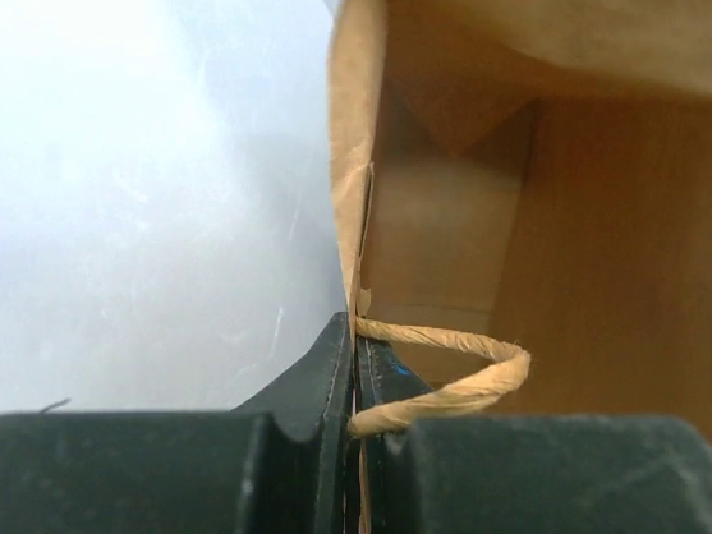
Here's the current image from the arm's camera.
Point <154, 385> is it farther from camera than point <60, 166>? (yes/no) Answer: yes
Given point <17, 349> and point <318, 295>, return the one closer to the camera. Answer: point <17, 349>
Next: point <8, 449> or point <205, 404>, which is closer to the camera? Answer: point <8, 449>
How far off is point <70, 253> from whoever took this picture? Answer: approximately 32.0 centimetres
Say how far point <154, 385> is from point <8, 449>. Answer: approximately 37.4 centimetres
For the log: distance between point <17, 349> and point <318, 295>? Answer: approximately 37.7 centimetres
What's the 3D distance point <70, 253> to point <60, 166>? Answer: approximately 5.5 centimetres
